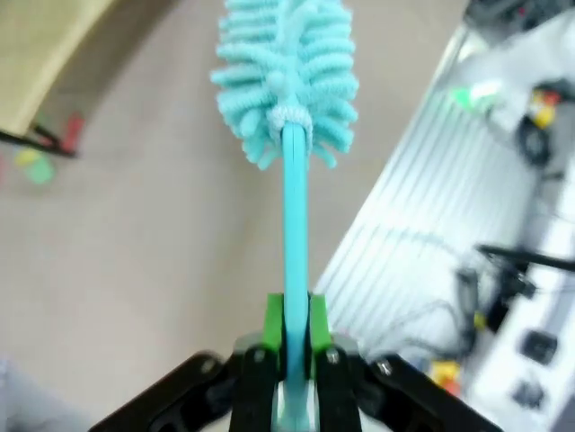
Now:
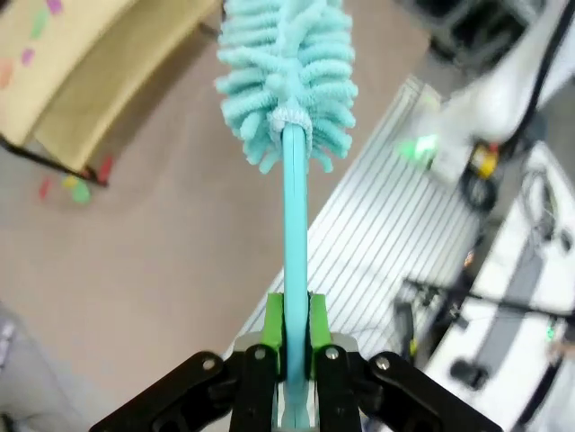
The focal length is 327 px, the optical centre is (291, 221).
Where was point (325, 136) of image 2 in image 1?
moved
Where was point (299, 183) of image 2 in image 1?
moved
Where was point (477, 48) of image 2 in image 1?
out of view
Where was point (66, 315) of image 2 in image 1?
[45, 341]
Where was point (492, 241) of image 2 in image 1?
[553, 199]
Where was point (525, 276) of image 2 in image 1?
out of view
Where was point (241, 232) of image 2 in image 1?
[279, 203]
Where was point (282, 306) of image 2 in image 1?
on the gripper
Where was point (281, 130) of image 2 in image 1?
moved
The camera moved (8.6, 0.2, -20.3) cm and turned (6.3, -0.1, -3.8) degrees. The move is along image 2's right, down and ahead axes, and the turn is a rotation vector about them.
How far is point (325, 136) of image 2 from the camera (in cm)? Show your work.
In image 1: it moved, so can't triangulate
Estimated depth ~ 14.8 cm
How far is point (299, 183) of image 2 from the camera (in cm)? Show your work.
In image 1: it moved, so can't triangulate
Estimated depth ~ 12.9 cm
